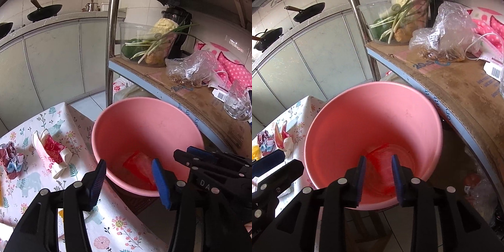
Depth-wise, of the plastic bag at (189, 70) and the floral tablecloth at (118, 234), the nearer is the floral tablecloth.
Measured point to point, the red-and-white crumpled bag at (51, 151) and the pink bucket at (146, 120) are 24.9cm apart.
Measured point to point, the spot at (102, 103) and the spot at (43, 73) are 57.7cm apart.
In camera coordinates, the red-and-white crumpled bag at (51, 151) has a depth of 16.1cm.
